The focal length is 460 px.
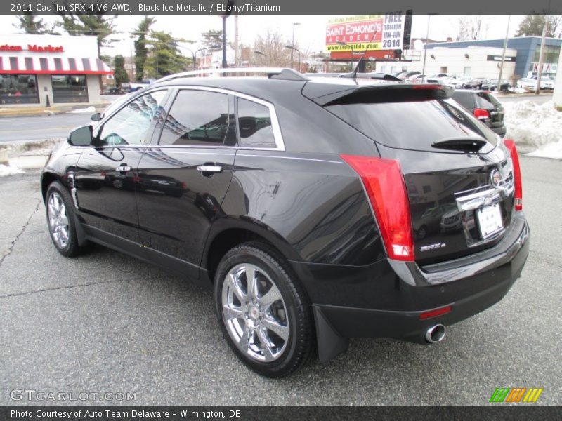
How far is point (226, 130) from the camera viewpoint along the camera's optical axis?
9.68 feet

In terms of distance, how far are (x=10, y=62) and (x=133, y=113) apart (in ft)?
127

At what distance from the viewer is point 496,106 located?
39.5 feet

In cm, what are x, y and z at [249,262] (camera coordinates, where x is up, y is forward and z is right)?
(-30, 265, -18)

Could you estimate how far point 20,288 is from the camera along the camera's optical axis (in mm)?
3961

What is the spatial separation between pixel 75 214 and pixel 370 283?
3230 mm

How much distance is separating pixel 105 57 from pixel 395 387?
71978 mm

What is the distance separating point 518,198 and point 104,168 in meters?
3.19

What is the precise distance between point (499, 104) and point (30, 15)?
69.6 m

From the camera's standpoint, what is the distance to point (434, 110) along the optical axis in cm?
276

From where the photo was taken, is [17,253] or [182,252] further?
[17,253]

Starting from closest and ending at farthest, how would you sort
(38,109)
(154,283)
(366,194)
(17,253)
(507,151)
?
(366,194) → (507,151) → (154,283) → (17,253) → (38,109)

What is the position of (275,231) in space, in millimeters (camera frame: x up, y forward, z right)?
(-114, 2436, -28)

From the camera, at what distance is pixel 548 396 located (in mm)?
2547

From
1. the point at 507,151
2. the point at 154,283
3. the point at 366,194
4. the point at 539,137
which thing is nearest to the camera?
the point at 366,194

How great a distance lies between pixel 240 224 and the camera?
264 cm

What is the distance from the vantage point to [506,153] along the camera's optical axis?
291cm

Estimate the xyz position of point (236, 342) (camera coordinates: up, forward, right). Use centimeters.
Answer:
(-82, 285, -28)

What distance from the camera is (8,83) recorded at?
3684cm

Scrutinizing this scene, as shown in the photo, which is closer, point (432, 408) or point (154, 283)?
point (432, 408)

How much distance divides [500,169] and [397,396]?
1424 mm

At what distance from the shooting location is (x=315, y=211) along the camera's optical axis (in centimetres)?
232

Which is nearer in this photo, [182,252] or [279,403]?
[279,403]
